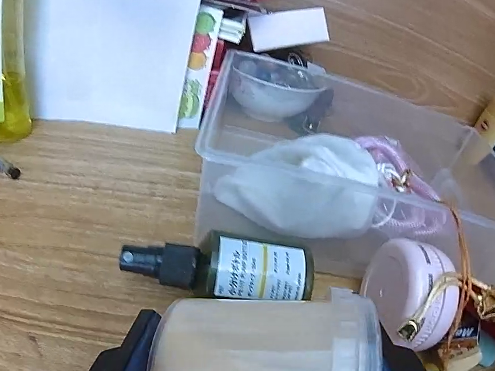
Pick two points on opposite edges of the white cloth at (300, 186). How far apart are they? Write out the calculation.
Actual size ≈ 8.1 cm
Edge pixels: (214, 186), (377, 186)
Apparent size = 377 - 214 = 163 px
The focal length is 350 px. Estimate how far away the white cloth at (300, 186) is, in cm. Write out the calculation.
Depth = focal length · actual size / apparent size = 350 · 8.1 / 163 = 17.4 cm
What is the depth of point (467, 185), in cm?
30.7
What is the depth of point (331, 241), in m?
0.201
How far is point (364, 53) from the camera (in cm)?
37.2
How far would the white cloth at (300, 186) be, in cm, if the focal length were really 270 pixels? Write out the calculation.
Depth = focal length · actual size / apparent size = 270 · 8.1 / 163 = 13.4 cm
